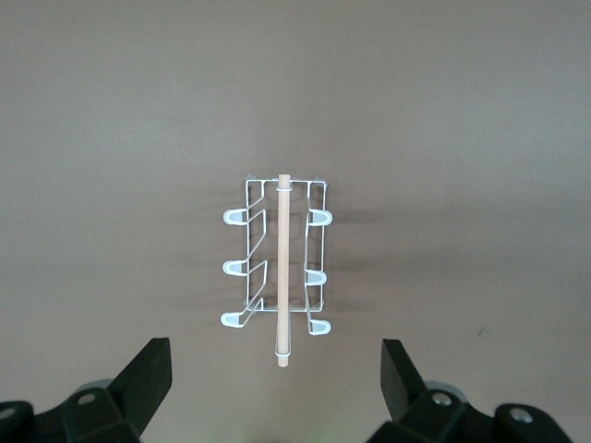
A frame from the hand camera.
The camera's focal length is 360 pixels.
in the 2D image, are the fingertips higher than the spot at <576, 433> Yes.
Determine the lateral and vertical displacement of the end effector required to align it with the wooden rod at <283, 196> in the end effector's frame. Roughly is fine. Left by 0.01m; up by 0.07m.
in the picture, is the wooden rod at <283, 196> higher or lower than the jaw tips Higher.
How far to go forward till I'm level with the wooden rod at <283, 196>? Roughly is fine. About 0.27m.
